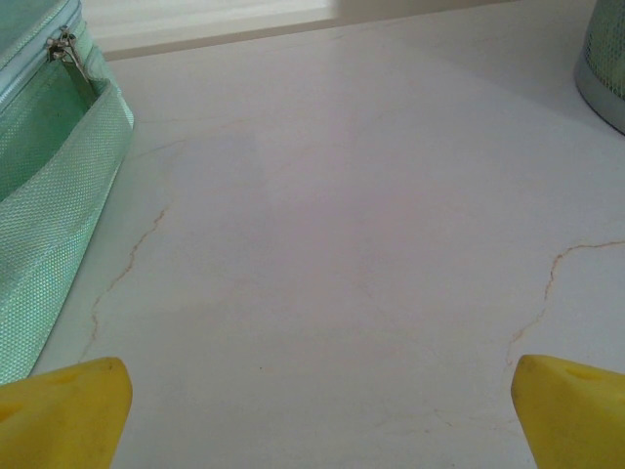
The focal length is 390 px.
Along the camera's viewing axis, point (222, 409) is 14.9 centimeters out.
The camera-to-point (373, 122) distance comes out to 26.3 centimeters.
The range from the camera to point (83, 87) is 20.5 centimeters.
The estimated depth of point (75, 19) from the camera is 21.8 centimeters.
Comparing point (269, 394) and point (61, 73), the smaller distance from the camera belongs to point (269, 394).
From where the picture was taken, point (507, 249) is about 18.4 centimeters away.
